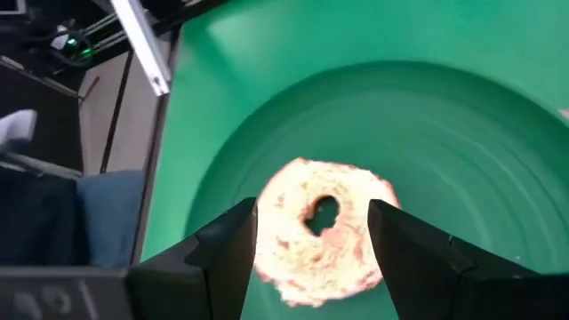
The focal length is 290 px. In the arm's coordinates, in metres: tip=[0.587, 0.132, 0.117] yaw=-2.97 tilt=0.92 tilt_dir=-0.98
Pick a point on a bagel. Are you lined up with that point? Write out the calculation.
Bagel: pixel (321, 233)
Going straight down, the gripper lands at: (363, 242)
Error right in the picture ~ -0.026 m
Error up in the picture ~ 0.008 m
Picture right, in the arm's axes = (cos(yaw), sin(yaw)) = (cos(-2.97), sin(-2.97)) = (-0.985, -0.171)
Picture up, in the arm's axes = (-sin(yaw), cos(yaw)) = (0.171, -0.985)
Move = error right * picture right + error up * picture up = -0.026 * (-0.985, -0.171) + 0.008 * (0.171, -0.985) = (0.027, -0.003) m
Goal = tip + move = (0.587, 0.132) + (0.027, -0.003) = (0.614, 0.129) m
Length of the move = sqrt(0.027**2 + (-0.003)**2) = 0.027 m
Lined up (within 0.02 m)? 0.027 >= 0.02, so no
